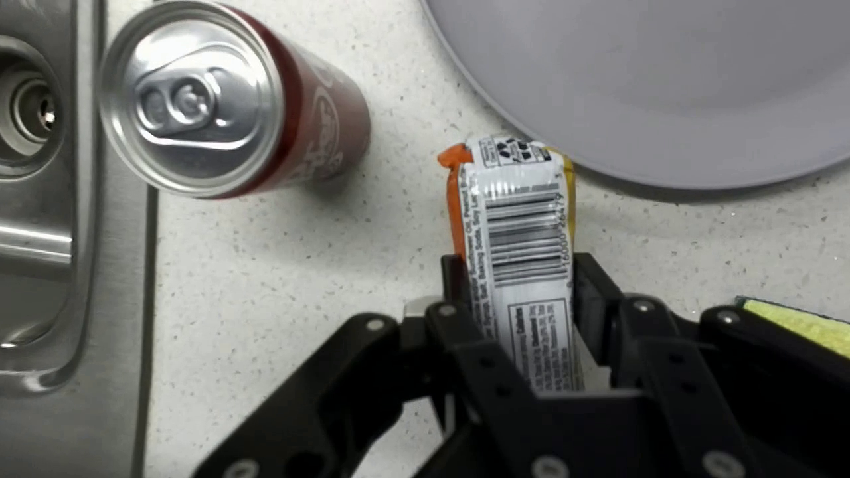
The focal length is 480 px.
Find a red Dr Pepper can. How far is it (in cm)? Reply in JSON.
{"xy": [234, 117], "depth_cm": 13.4}
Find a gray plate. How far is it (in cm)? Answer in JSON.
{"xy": [686, 91], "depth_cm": 21.5}
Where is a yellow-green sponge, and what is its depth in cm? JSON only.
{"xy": [821, 329], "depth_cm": 21.9}
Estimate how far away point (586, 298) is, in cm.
15.4
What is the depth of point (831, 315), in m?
0.227
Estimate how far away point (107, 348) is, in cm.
26.3
